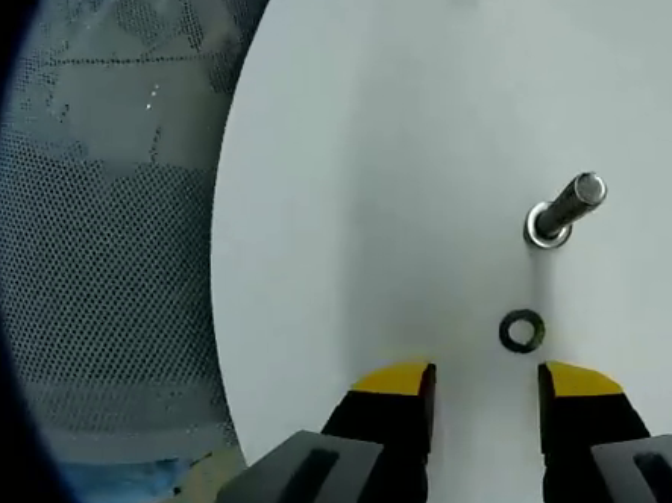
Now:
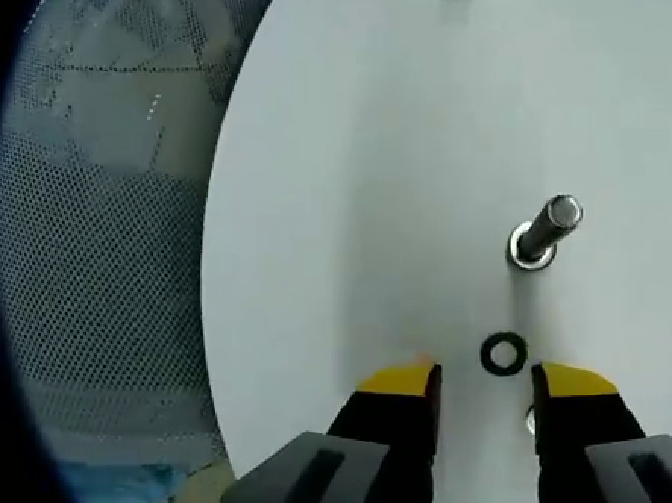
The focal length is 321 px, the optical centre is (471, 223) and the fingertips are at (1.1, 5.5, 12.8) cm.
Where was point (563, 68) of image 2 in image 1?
[572, 54]
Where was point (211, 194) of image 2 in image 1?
[219, 183]
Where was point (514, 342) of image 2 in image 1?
[531, 319]
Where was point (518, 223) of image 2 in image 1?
[533, 204]
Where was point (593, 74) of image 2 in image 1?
[601, 60]
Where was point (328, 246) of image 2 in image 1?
[335, 233]
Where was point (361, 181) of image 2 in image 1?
[368, 166]
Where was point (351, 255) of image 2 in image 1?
[357, 242]
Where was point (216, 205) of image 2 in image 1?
[224, 195]
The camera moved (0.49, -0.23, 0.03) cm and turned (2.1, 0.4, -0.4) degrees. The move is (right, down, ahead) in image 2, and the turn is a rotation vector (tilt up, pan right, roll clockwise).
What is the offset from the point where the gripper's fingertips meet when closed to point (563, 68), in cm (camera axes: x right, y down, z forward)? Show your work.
Match in image 1: (572, 54)
Lens distortion: too large to triangulate
Depth ≈ 16.2 cm
Right of the camera ≈ 5.2 cm
Down from the camera ≈ -8.8 cm
Offset = (right, down, depth) - fingertips = (5.2, -8.8, 16.2) - (1.1, 5.5, 12.8) = (4.1, -14.3, 3.4) cm
Between the fingers? no
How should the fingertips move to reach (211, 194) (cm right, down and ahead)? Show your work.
Match in image 1: (219, 183)
Lens distortion: too large to triangulate
Depth ≈ 14.6 cm
Right of the camera ≈ -15.7 cm
Down from the camera ≈ -1.8 cm
Offset = (right, down, depth) - fingertips = (-15.7, -1.8, 14.6) - (1.1, 5.5, 12.8) = (-16.8, -7.3, 1.8) cm
Between the fingers? no
